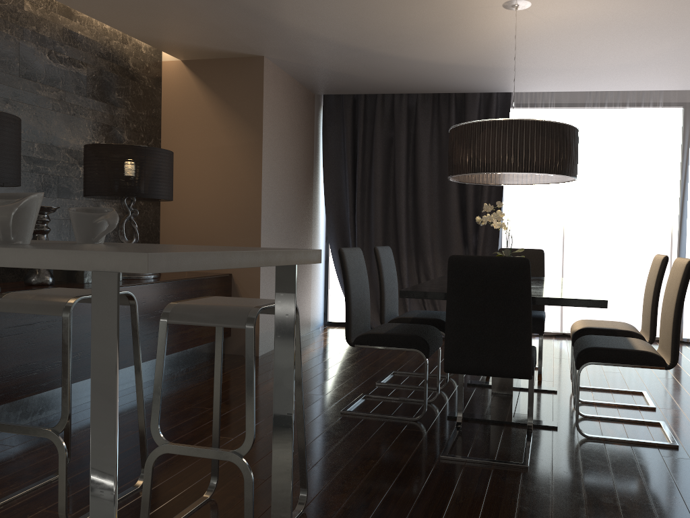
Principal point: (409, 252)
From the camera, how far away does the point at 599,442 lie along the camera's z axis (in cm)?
308

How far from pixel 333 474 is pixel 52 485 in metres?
1.13

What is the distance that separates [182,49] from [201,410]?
295 centimetres

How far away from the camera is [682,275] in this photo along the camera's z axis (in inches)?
120

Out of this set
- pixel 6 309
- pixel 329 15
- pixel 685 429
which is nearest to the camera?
pixel 6 309

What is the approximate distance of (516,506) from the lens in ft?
7.60

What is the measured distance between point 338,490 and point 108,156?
113 inches

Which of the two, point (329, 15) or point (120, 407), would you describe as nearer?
point (120, 407)

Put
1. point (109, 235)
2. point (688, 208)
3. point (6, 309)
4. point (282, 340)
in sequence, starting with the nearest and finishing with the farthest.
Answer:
point (282, 340) < point (6, 309) < point (109, 235) < point (688, 208)

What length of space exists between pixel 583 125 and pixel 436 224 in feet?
6.15

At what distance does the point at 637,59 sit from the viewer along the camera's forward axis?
15.5 feet

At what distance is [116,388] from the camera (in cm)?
119

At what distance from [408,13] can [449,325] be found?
222cm

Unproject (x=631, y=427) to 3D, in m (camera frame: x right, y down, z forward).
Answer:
(1.24, 0.98, 3.33)

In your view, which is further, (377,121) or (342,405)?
(377,121)

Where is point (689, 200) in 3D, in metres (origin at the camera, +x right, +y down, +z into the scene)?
(2.87, -0.54, 6.10)

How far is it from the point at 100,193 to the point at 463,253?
3.56m

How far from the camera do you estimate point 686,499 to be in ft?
7.95

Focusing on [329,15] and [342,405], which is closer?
[342,405]

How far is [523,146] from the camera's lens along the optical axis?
333cm

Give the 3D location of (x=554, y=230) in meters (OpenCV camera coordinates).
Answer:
(1.54, -0.24, 6.32)

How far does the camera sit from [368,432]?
315 centimetres

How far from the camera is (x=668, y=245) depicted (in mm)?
6168
